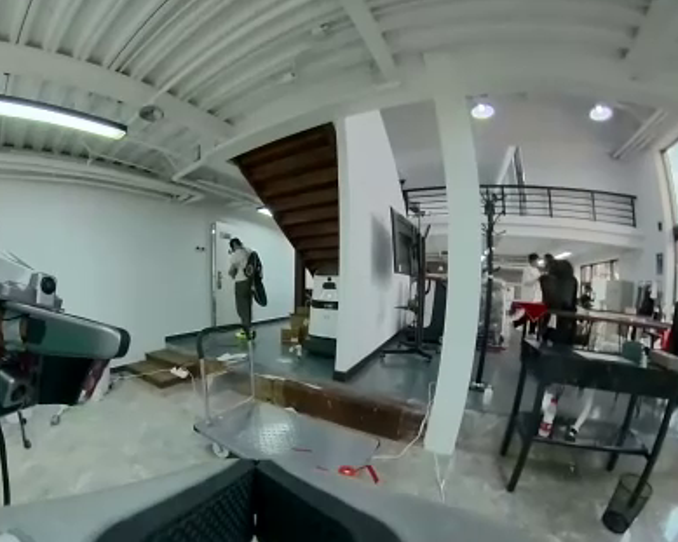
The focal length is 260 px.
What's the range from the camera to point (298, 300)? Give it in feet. 14.8
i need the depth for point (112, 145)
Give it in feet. 7.6
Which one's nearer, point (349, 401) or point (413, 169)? point (349, 401)
